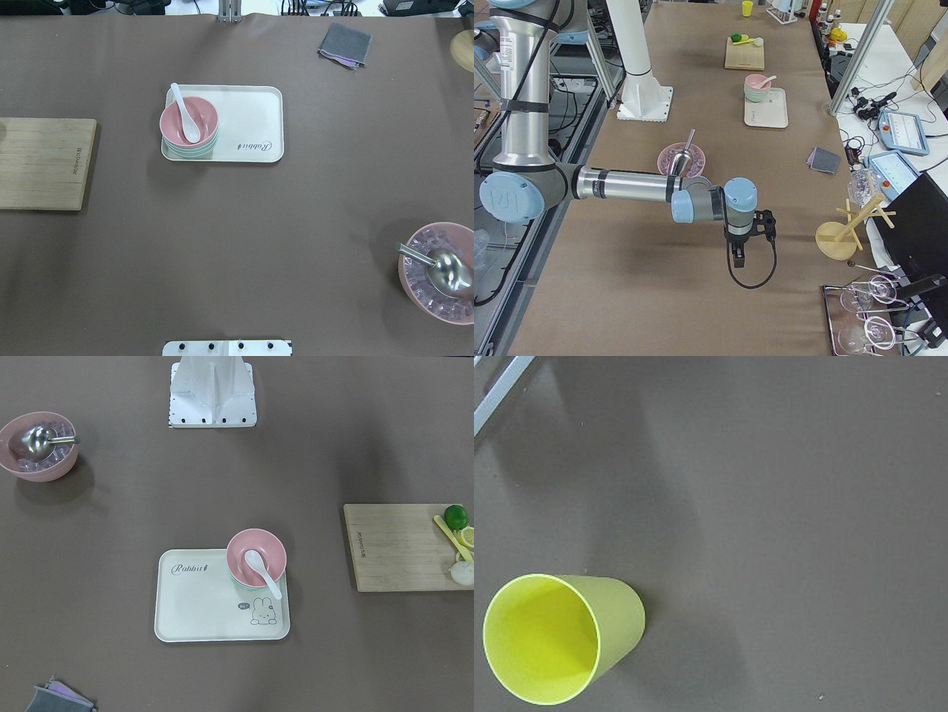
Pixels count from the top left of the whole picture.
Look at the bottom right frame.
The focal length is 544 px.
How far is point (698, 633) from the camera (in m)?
0.379
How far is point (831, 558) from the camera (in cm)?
35.5
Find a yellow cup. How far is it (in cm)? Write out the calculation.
Location: (556, 637)
Edges: (482, 637), (637, 643)
Apparent span = √((637 − 482)² + (643 − 637)²) = 155 px
True span ≈ 9.6 cm
Distance from the camera = focal length × true span / apparent span = 544 × 9.6 / 155 = 33.7 cm
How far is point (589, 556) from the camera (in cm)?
39.3
